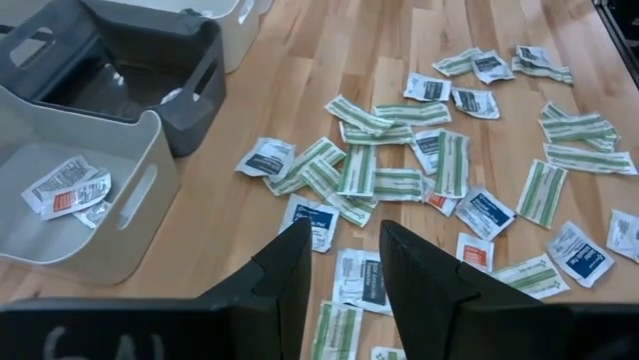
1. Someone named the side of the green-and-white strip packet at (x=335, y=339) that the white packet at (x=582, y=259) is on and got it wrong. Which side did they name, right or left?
left
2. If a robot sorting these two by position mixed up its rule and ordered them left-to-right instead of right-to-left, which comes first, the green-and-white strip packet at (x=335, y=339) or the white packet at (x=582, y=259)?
the green-and-white strip packet
